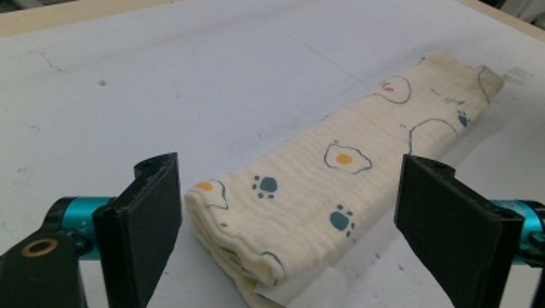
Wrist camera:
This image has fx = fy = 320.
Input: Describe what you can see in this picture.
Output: A folded cream cloth printed with blue paw prints and egg-like shapes lies on a white surface with a few small marks. Two black gripper fingers with teal parts reach in from the left and right sides. A light tan edge of the surface shows at the top.
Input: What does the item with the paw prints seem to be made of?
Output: It seems to be made of a soft, slightly wrinkled woven fabric.
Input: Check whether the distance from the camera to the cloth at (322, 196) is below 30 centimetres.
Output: Yes
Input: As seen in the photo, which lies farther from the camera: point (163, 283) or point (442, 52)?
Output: Point (442, 52)
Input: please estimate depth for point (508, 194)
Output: About 24.4 centimetres
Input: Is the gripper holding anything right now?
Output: No, it doesn't appear to be.
